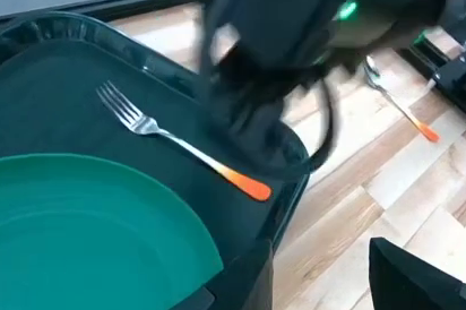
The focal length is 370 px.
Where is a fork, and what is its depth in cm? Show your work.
Position in the image: (138, 121)
Endpoints: (96, 90), (263, 200)
Span in the image = √((263 − 96)² + (200 − 90)²) = 200 px
Real span ≈ 21.7 cm
Depth = focal length × real span / span in the image = 370 × 21.7 / 200 = 40.1 cm
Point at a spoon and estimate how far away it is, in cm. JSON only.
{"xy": [371, 72], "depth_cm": 58.8}
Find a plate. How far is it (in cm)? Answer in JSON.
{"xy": [68, 246], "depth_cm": 29.2}
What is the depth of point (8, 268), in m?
0.271
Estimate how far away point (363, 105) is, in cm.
54.1
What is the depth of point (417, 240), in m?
0.441
